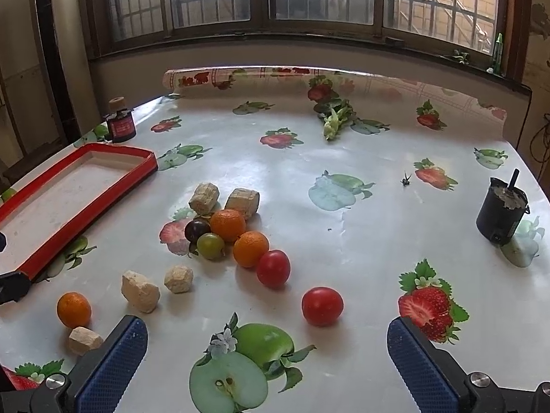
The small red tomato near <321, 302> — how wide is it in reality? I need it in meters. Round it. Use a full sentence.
Measured across, the small red tomato near <321, 302> comes to 0.03 m.
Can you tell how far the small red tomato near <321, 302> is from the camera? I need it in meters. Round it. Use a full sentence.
The z-distance from the camera to the small red tomato near <321, 302> is 0.23 m.
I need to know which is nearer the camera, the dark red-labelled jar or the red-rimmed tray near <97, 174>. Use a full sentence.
In the depth comparison of the dark red-labelled jar and the red-rimmed tray near <97, 174>, the closer one is the red-rimmed tray.
